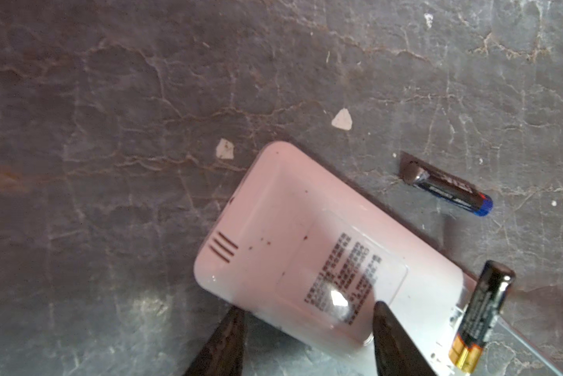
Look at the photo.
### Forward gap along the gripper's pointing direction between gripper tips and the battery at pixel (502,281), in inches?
Something like 0.4 in.

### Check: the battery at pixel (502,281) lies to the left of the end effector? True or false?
false

